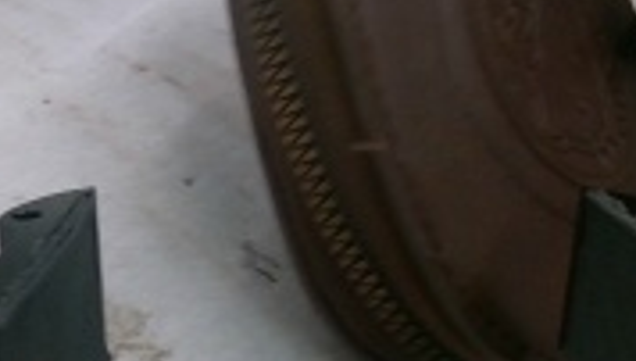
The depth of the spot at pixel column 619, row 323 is 0.090 m.
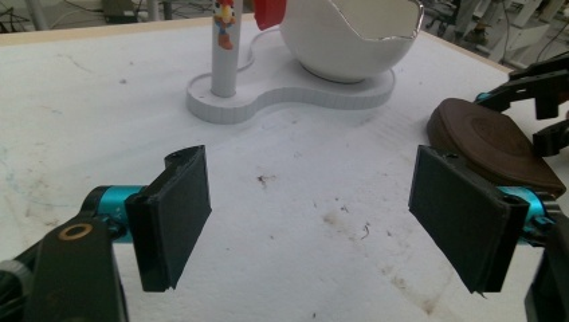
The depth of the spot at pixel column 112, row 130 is 0.202 m.
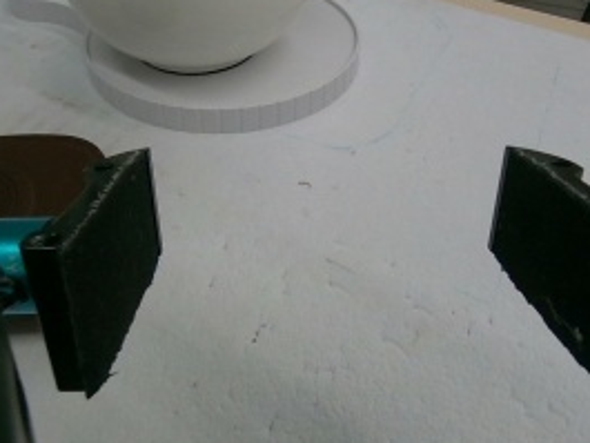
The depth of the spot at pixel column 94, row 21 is 0.226 m.
